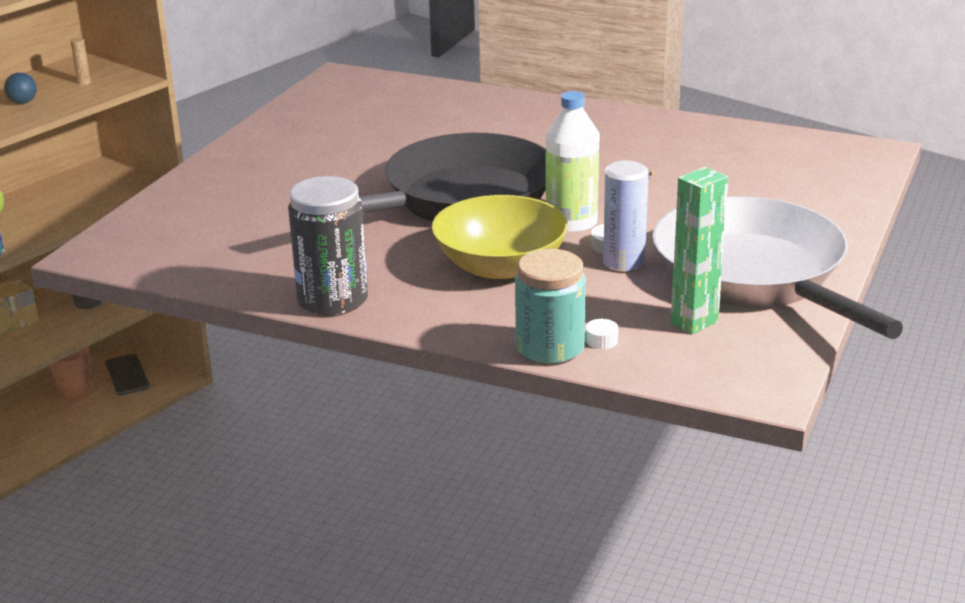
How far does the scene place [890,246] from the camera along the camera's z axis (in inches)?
138.63

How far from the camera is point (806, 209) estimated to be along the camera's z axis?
187.7 cm

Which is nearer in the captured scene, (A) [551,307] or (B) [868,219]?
(A) [551,307]

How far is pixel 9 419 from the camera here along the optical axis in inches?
115.12

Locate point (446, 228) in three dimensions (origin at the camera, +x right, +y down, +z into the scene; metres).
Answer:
(-0.046, -0.095, 1.865)

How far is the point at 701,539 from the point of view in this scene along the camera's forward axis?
8.437 ft

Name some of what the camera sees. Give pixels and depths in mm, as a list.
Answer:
- jar (549,306): 1603 mm
- pan (779,257): 1850 mm

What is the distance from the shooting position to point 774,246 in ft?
6.15

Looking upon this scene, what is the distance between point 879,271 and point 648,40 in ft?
2.52

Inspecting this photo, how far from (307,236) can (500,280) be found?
265 millimetres

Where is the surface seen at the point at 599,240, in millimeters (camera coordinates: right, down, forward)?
(151, -78, 1870)

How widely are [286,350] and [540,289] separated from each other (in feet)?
5.38

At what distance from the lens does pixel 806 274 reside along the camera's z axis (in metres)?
1.81

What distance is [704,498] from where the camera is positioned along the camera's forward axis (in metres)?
2.67

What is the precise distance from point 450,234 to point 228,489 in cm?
106.0

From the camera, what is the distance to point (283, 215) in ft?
6.54

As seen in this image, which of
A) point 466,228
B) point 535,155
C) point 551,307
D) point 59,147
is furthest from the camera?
point 59,147

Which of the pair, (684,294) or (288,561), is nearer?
(684,294)
